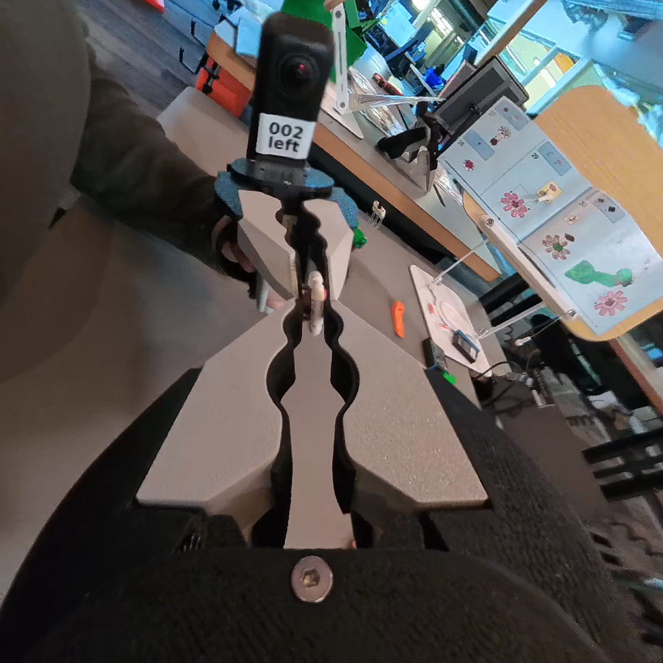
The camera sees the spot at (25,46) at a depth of 14.5 cm.
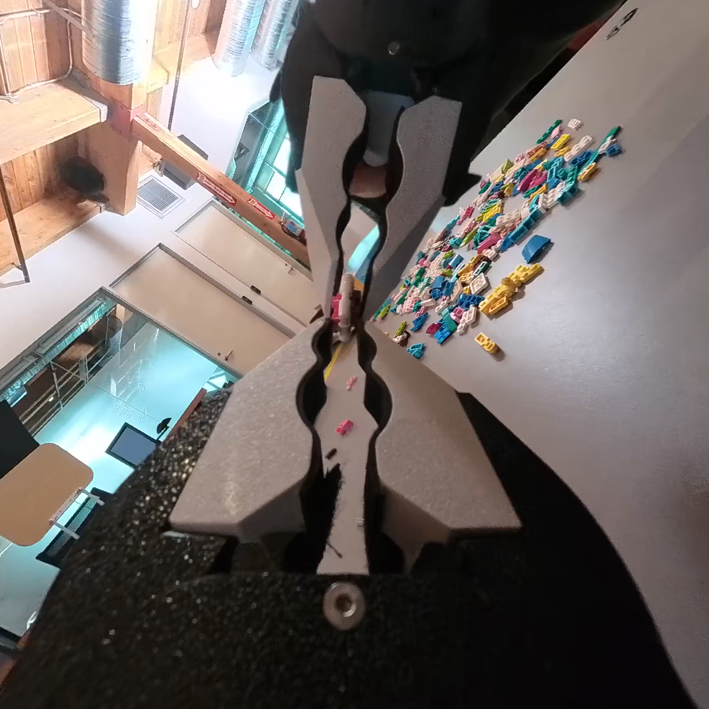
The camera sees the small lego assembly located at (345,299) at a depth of 14.1 cm.
